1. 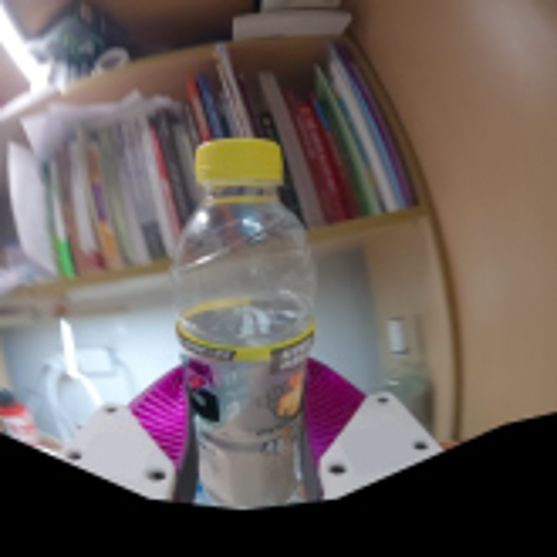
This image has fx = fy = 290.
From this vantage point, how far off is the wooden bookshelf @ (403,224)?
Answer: About 40.6 cm.
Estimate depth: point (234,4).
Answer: About 42.8 cm.
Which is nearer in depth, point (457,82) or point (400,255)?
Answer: Point (457,82).
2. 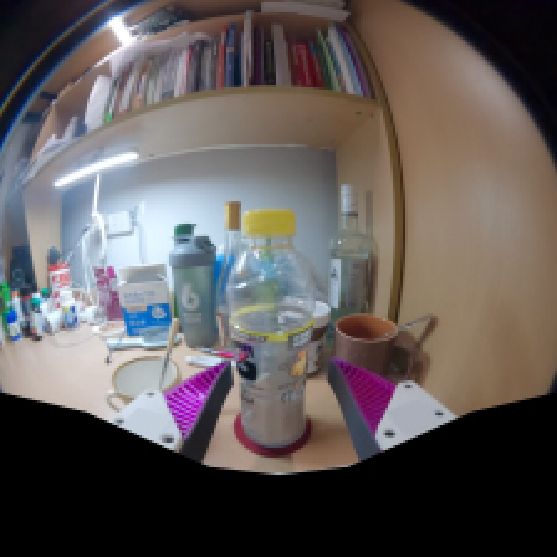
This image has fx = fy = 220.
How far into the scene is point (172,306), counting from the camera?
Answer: About 49.0 cm.
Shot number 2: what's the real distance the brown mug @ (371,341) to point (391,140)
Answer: About 32.5 cm.
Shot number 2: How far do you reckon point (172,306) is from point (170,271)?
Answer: About 22.9 cm.
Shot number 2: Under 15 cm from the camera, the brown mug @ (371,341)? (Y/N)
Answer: N.
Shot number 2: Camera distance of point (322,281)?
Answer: About 74.0 cm.
